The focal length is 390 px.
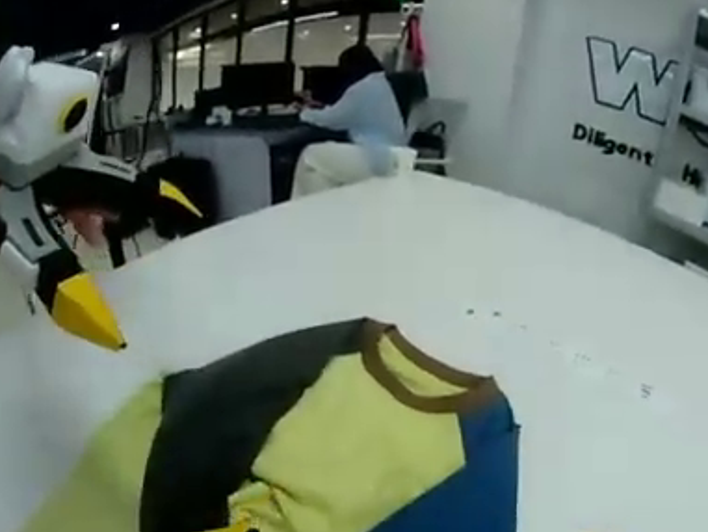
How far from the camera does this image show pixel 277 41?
4.035 metres

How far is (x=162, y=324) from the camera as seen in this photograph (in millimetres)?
419

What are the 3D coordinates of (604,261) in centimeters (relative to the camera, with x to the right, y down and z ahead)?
(46.8, -3.1, 64.0)

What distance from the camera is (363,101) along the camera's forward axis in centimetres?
201.0

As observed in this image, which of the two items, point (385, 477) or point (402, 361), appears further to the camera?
point (402, 361)

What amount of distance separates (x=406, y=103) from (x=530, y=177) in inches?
37.02

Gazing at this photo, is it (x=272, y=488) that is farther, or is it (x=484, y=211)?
(x=484, y=211)

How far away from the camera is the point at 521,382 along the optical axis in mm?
341

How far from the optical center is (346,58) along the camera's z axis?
2.028 metres

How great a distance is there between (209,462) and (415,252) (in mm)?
441

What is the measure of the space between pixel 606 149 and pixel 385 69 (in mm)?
1444

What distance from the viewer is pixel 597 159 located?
2089 millimetres

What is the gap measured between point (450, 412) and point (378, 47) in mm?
3755

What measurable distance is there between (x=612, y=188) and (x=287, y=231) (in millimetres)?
2259

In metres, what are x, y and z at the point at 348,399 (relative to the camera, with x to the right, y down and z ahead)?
(-0.006, 0.110, 0.315)

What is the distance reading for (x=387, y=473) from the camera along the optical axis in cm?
24.5

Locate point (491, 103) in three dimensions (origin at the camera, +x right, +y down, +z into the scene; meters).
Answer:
(0.800, -1.057, 2.215)

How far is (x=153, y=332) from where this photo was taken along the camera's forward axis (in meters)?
0.408

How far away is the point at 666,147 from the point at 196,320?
6.552 feet

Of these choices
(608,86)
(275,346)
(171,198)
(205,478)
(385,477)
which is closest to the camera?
(205,478)

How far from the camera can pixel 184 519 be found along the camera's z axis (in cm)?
18.1

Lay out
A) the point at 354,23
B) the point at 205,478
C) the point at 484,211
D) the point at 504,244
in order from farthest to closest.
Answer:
the point at 354,23, the point at 484,211, the point at 504,244, the point at 205,478

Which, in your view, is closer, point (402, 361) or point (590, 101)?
point (402, 361)
